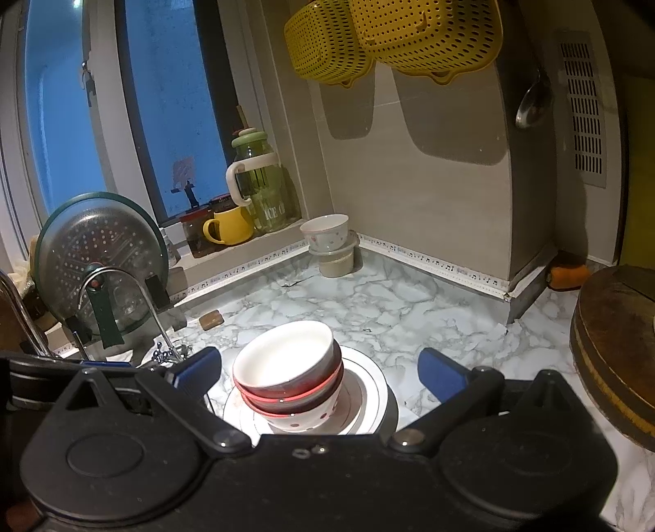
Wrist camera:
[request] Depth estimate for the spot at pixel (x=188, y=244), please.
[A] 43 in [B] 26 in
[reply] B
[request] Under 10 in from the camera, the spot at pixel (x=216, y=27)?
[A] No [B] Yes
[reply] A
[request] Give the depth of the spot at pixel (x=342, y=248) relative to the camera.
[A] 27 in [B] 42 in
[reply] A
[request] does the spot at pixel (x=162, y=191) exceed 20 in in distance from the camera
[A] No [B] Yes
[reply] B
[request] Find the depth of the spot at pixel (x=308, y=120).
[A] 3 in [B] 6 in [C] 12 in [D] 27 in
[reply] D
